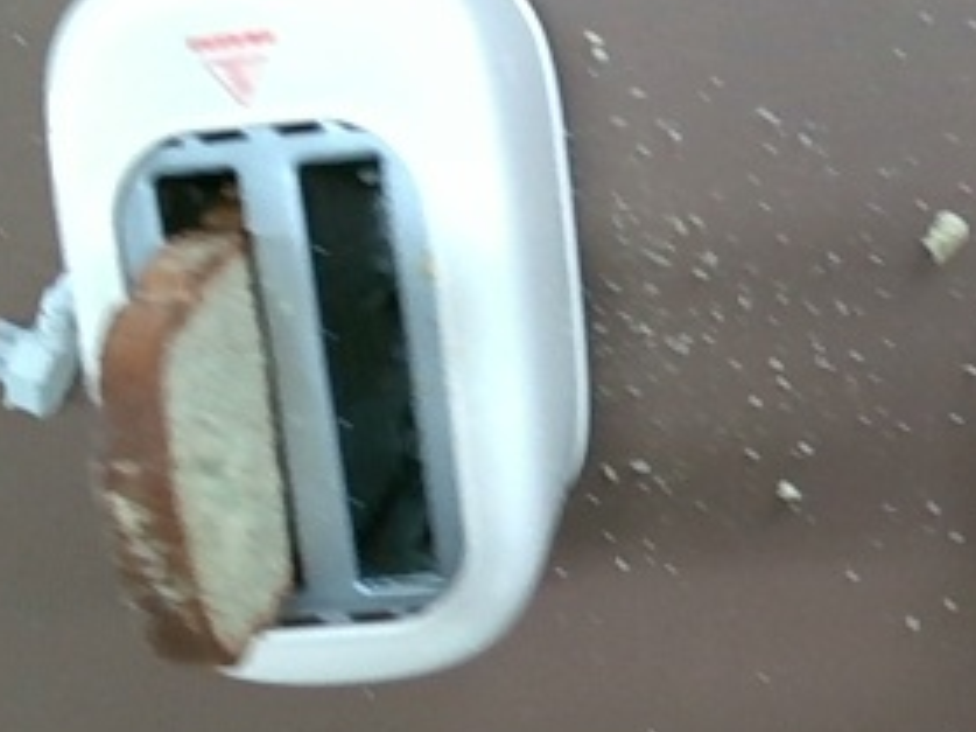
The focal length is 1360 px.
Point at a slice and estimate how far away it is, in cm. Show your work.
Pixel: (194, 488)
Edges: (159, 253), (217, 662)
Size in pixels = √((217 − 159)² + (662 − 253)²) = 413 px
Real size ≈ 10.6 cm
Distance from the camera = focal length × real size ÷ size in pixels = 1360 × 10.6 ÷ 413 = 34.9 cm
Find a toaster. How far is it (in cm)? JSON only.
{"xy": [341, 92], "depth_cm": 37.1}
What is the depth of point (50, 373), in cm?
53.3
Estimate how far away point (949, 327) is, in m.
0.543
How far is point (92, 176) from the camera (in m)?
0.377
